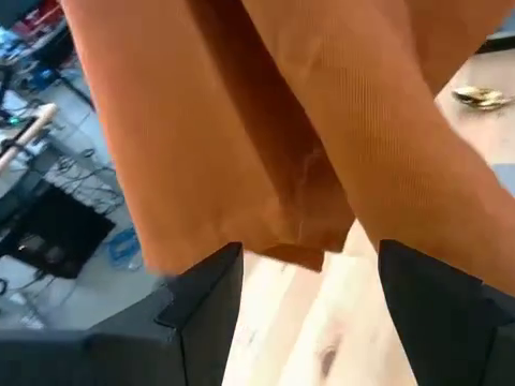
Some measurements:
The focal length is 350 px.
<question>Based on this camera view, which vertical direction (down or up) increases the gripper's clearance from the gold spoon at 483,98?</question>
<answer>Down</answer>
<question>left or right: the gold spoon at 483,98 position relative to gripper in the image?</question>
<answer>Right</answer>
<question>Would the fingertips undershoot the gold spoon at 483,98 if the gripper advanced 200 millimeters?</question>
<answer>Yes</answer>
